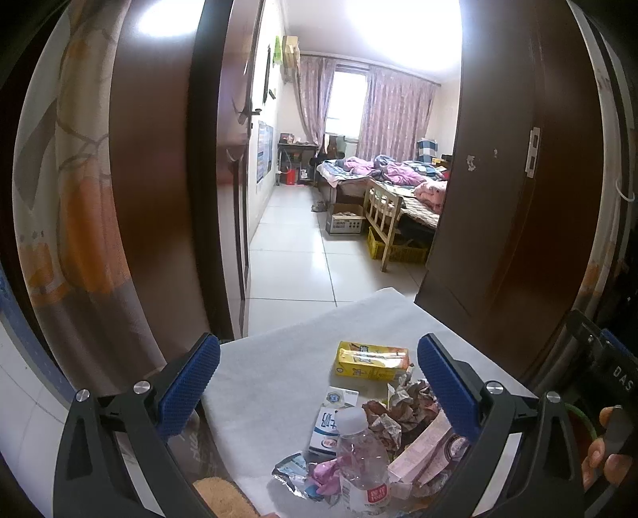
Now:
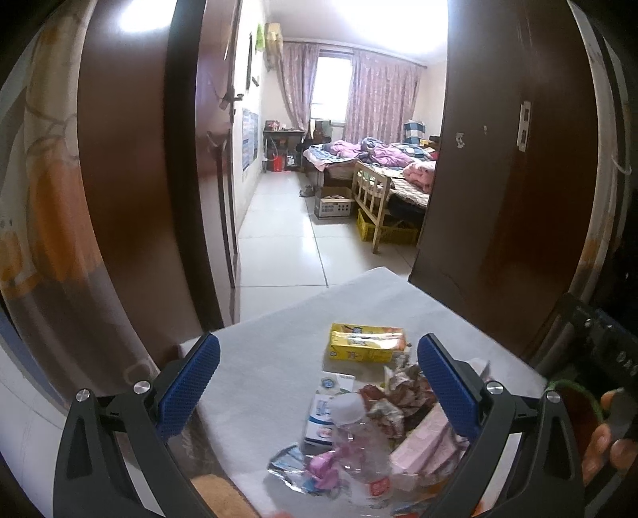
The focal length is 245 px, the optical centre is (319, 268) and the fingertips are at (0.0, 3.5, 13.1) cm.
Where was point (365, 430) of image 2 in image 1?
[365, 442]
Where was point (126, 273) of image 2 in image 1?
[147, 284]
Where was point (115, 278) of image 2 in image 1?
[140, 292]
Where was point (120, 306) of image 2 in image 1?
[143, 318]
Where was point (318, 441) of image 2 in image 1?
[322, 450]
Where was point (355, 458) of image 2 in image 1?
[356, 467]
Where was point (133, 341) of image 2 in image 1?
[154, 351]
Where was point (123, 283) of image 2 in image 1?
[147, 296]
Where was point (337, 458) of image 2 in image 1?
[339, 466]
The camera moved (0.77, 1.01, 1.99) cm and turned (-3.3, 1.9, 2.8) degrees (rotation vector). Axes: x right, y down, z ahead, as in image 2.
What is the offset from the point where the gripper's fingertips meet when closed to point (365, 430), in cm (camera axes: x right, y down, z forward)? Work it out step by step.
Same point in image 1: (365, 442)
Lens distortion: too large to triangulate
Depth ≈ 18.3 cm
Right of the camera ≈ 4.1 cm
Down from the camera ≈ 14.7 cm
From the fingertips = (right, down, depth) - fingertips = (4.1, 14.7, 18.3) - (0.0, 3.5, 13.1) = (4.1, 11.2, 5.2) cm
If I closed now, would that point be between the fingertips? no
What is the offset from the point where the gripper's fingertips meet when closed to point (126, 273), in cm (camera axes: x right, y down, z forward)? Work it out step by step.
Same point in image 1: (147, 284)
Lens distortion: too large to triangulate
Depth ≈ 23.3 cm
Right of the camera ≈ -23.9 cm
Down from the camera ≈ 0.7 cm
From the fingertips = (right, down, depth) - fingertips = (-23.9, 0.7, 23.3) - (0.0, 3.5, 13.1) = (-23.9, -2.8, 10.2) cm
If I closed now, would that point be between the fingertips? no
